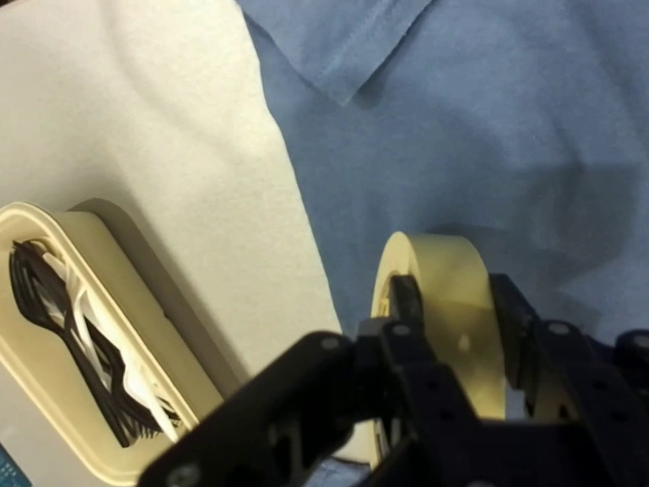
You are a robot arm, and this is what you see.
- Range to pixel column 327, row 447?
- 11.9cm
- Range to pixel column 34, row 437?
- 53.9cm
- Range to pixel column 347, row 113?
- 24.4cm
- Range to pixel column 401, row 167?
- 24.4cm
